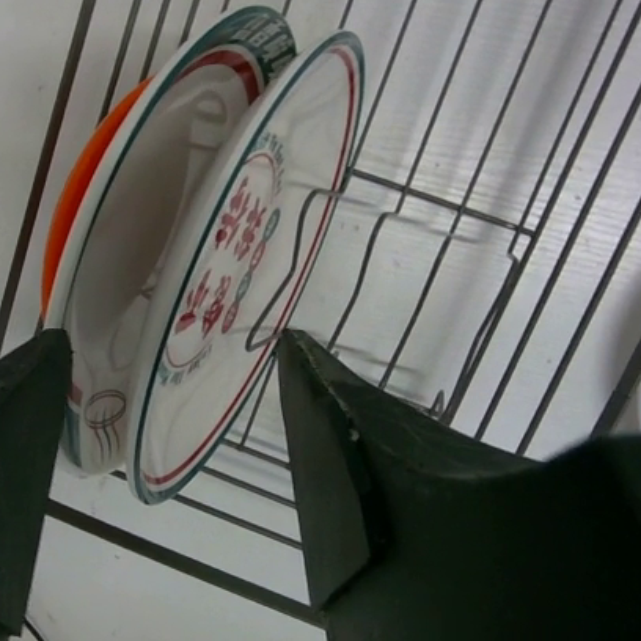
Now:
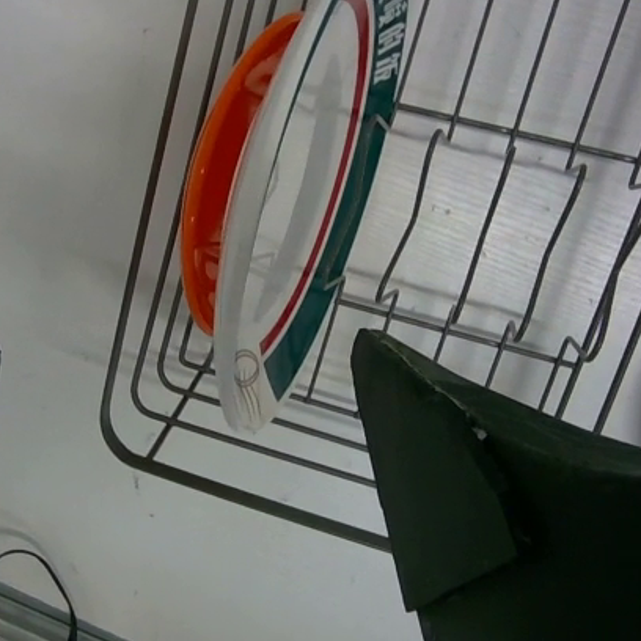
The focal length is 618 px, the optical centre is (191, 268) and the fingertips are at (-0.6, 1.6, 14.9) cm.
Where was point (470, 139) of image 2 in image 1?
[368, 197]
